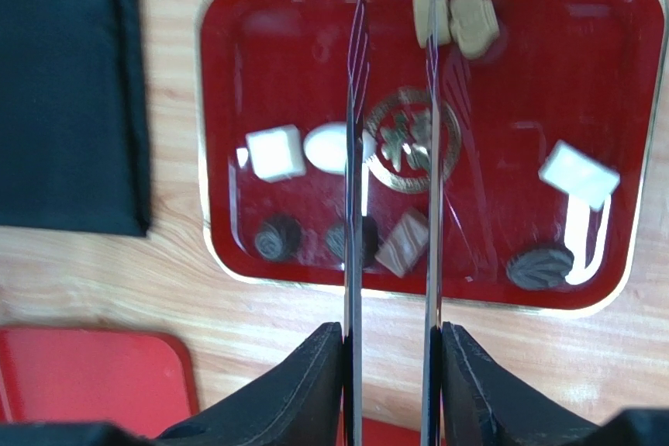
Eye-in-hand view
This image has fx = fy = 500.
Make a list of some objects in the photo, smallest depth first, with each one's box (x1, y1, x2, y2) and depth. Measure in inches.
red tray: [199, 0, 667, 314], 9.9 in
white block: [539, 141, 620, 211], 10.2 in
black round object: [507, 245, 574, 291], 10.6 in
beige block: [376, 209, 429, 278], 11.1 in
white oval object: [303, 123, 376, 175], 11.1 in
white block: [246, 125, 305, 182], 11.4 in
black round object: [254, 214, 302, 262], 12.0 in

